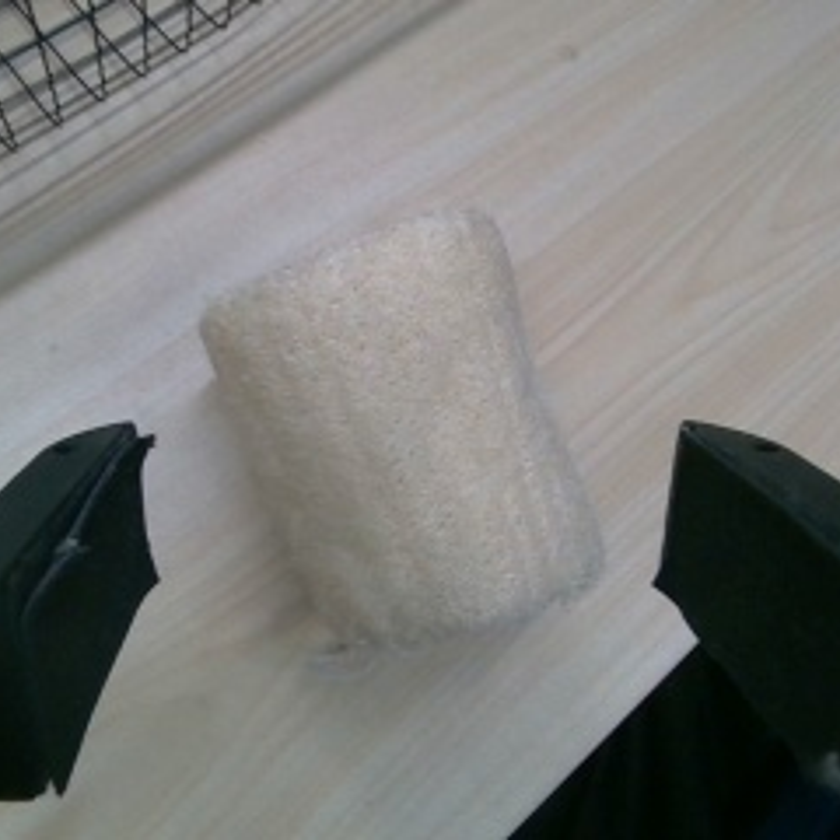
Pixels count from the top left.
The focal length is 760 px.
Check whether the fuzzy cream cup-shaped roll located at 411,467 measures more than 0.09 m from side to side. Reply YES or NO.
NO
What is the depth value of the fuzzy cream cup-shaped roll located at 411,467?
0.133 m
